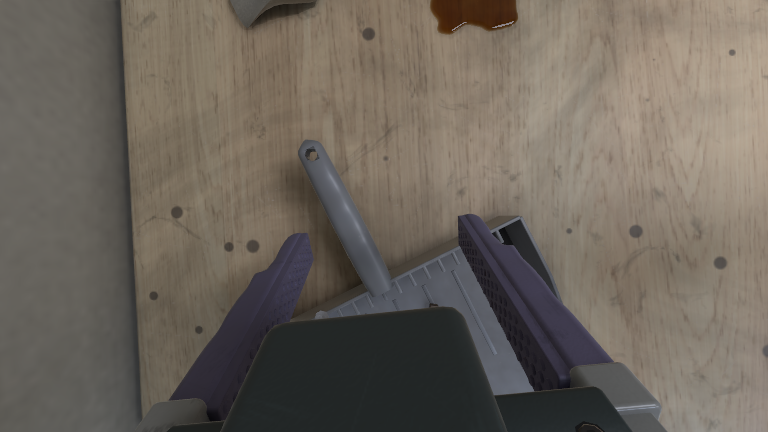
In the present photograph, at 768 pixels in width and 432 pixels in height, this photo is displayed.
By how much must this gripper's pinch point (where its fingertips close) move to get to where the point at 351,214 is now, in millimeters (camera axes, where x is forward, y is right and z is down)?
(69, -24, -13)

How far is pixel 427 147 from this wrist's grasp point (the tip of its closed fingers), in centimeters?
15.0

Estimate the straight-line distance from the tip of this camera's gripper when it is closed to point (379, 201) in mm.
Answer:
127

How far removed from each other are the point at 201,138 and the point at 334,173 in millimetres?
155

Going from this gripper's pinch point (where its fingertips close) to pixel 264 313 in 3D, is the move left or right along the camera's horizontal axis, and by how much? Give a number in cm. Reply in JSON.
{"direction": "left", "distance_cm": 4.0}

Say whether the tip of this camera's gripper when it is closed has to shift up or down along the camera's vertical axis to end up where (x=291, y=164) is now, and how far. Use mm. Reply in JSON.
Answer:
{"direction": "up", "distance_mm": 60}

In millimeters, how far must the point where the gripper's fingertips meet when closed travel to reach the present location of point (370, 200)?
128

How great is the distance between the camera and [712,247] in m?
0.282

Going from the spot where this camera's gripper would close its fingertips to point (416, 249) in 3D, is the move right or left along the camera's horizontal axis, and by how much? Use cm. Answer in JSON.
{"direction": "right", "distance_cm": 3.0}

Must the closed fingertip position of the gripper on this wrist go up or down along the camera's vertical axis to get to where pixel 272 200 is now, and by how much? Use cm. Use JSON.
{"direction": "up", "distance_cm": 2.6}

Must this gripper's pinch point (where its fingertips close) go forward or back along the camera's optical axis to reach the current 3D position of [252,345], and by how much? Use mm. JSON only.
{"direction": "back", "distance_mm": 75}

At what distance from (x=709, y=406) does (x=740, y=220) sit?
0.169 meters

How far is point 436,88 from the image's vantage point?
29.1cm

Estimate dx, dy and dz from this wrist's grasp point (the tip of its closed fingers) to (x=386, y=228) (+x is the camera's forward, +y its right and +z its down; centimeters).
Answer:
(12.4, 0.2, 0.0)

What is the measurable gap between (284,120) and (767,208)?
444mm

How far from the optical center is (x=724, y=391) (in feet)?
0.925

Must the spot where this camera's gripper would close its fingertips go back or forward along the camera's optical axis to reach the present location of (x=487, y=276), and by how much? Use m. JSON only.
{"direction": "back", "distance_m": 0.051}

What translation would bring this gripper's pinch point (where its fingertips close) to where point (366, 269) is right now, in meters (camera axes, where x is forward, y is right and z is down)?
(0.071, -0.013, 0.029)

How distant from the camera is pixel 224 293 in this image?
298 millimetres

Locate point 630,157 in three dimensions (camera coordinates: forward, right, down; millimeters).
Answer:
(285, 223, -53)
